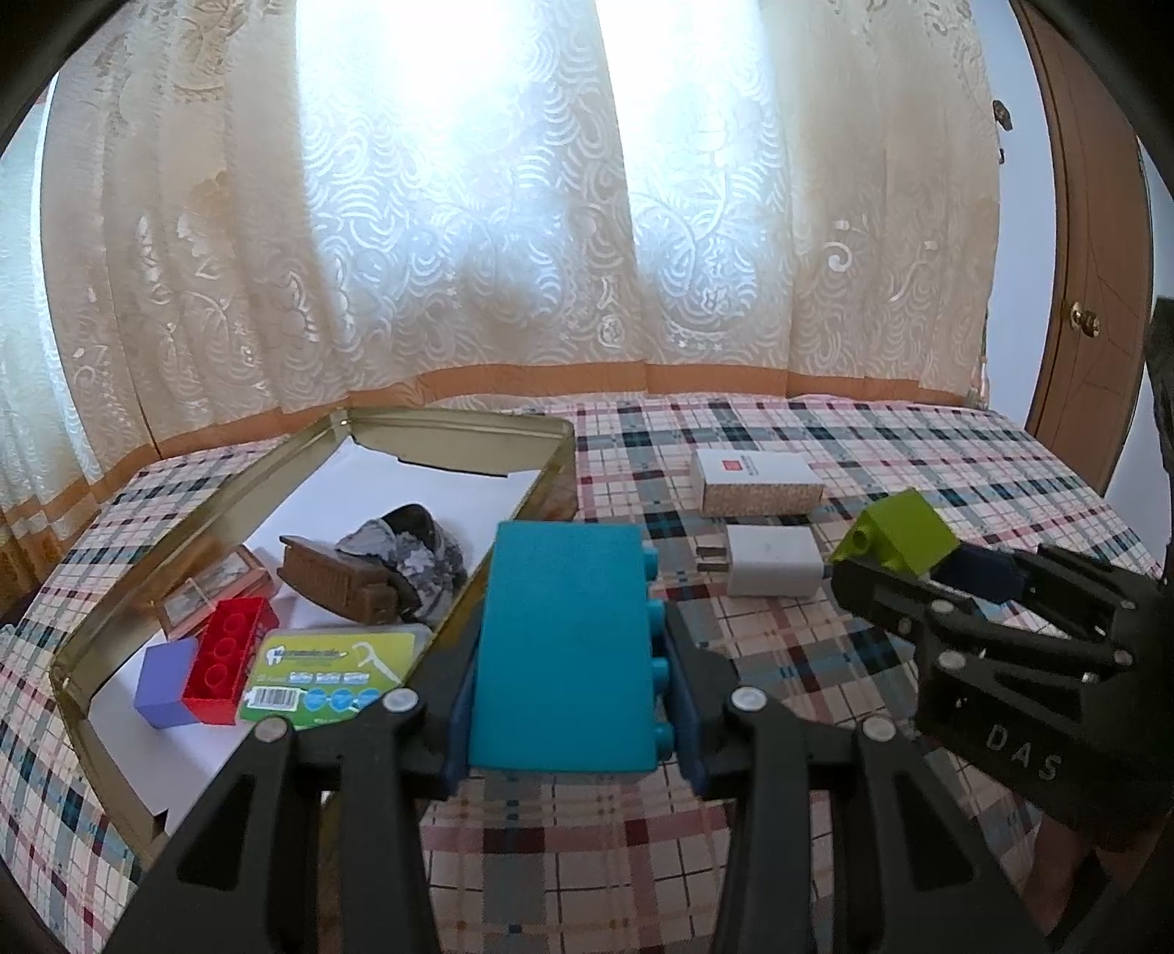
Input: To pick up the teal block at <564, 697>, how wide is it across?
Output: ~4 centimeters
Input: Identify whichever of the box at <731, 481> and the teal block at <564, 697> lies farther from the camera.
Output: the box
